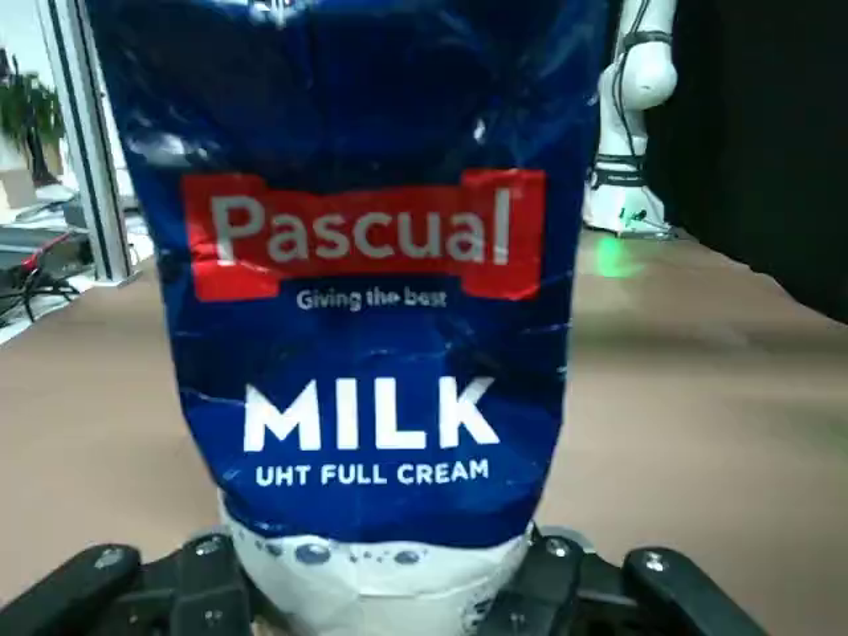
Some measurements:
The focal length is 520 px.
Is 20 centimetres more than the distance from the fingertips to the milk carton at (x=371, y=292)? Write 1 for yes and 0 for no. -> 1
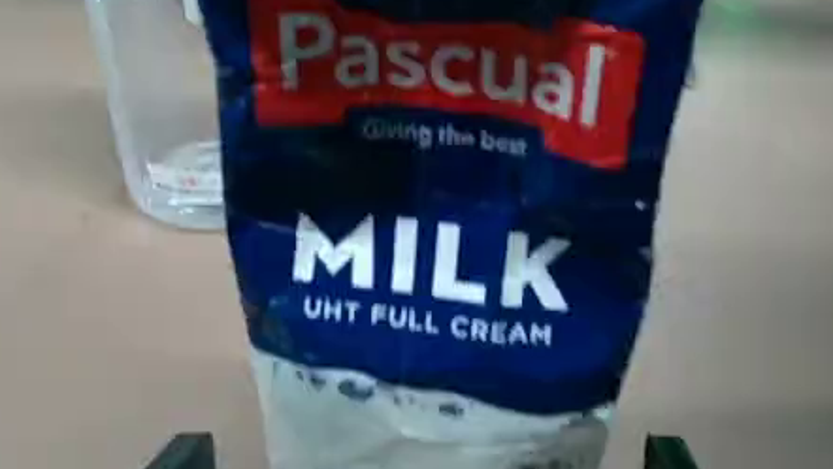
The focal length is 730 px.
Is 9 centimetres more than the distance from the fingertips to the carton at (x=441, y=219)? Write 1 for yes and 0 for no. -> 1
